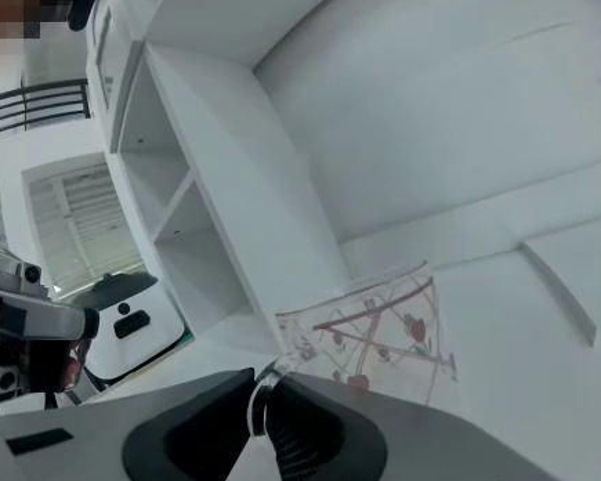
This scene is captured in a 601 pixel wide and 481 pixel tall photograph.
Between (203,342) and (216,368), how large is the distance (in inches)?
4.97

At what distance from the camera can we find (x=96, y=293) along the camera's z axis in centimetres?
58.9

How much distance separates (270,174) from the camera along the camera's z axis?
31.3 centimetres

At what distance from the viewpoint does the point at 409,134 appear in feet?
0.99

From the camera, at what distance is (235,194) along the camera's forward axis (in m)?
0.25

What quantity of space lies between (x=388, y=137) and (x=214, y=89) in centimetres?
28.2

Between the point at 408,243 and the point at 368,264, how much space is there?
0.08 metres

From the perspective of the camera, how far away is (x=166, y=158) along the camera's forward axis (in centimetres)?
45.1

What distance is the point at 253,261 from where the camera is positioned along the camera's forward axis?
0.24 metres

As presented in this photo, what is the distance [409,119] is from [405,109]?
0.64 inches

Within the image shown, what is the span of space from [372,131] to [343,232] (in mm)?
183

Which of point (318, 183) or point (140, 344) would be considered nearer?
point (318, 183)

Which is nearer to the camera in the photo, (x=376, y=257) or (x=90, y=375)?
(x=376, y=257)

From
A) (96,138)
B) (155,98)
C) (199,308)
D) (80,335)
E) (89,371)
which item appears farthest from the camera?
(96,138)

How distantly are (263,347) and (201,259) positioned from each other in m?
0.27

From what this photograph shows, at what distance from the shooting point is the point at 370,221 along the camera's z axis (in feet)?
1.22

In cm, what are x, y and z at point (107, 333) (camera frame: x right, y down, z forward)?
(-76.8, 35.6, 56.3)

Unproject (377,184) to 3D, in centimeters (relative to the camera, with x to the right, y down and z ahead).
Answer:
(13.0, -9.5, 35.1)

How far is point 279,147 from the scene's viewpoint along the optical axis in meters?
0.36

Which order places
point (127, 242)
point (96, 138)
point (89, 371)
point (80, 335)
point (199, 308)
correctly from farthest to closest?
point (127, 242), point (96, 138), point (89, 371), point (199, 308), point (80, 335)

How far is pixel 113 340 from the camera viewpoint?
1.880 ft

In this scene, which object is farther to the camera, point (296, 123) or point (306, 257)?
point (296, 123)

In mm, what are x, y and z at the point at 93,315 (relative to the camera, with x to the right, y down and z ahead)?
(-147, 50, 98)
